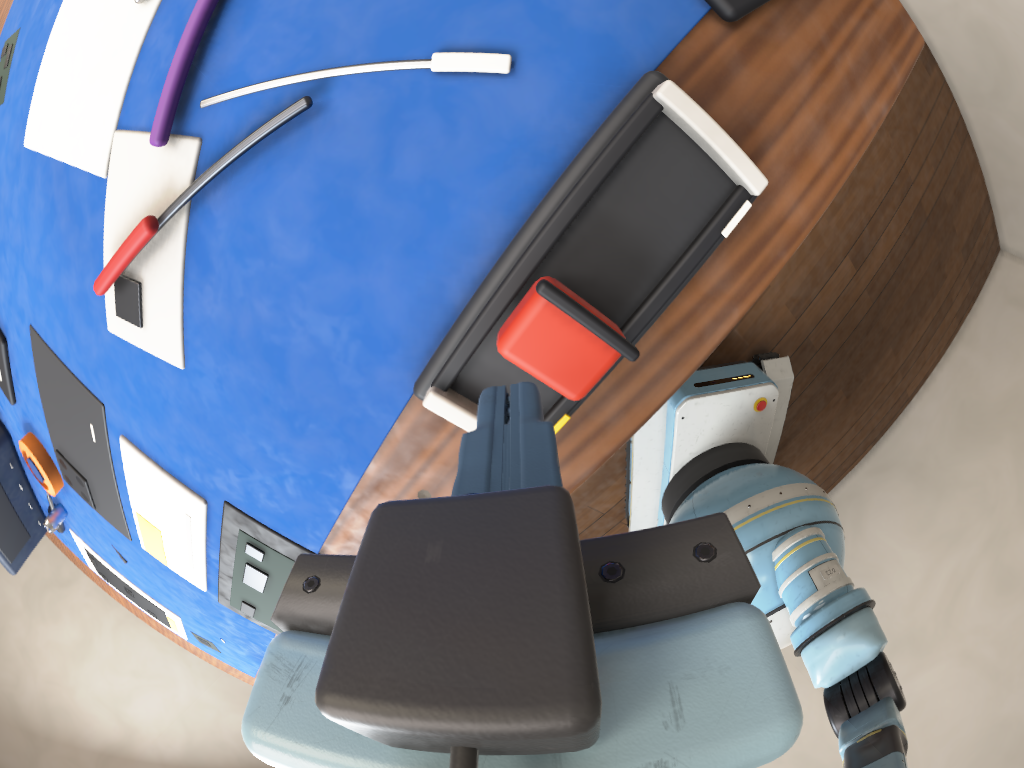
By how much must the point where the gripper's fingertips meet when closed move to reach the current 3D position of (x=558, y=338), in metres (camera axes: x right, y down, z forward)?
(0.025, -0.037, 0.053)

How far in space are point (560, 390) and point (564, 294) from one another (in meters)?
0.061

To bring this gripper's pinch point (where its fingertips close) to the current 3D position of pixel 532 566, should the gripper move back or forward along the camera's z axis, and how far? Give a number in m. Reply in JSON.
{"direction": "back", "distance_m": 0.115}

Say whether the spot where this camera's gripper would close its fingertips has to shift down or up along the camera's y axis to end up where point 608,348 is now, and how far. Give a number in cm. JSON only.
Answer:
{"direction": "up", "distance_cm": 3.2}

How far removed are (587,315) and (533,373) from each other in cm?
4.8

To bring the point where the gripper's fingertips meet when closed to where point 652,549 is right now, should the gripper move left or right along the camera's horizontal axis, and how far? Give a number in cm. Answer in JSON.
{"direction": "right", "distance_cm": 2.5}

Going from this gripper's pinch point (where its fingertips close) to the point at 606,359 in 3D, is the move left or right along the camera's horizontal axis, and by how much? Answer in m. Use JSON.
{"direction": "right", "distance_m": 0.053}

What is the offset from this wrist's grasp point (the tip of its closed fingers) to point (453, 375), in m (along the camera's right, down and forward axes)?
(-0.040, -0.018, 0.099)

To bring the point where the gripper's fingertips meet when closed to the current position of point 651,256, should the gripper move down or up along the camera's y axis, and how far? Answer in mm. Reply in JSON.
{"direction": "up", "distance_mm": 92}

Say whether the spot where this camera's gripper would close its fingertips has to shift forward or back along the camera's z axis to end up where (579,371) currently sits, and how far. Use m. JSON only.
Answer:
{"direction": "forward", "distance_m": 0.062}

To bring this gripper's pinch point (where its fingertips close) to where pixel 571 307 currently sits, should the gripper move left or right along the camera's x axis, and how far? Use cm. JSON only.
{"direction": "right", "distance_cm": 3.0}

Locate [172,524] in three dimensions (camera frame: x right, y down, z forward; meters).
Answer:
(-0.525, 0.217, 0.409)

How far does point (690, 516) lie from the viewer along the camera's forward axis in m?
0.834

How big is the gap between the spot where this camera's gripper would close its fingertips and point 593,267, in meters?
0.121

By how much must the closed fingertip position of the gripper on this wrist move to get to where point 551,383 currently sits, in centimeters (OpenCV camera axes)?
(2.2, -1.2, 6.7)

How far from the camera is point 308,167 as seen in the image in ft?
0.700

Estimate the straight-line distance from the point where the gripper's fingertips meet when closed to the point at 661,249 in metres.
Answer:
0.149

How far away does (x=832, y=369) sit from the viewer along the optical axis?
110.9cm

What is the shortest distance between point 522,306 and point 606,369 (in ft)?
0.199

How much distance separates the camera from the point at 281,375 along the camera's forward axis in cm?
29.2
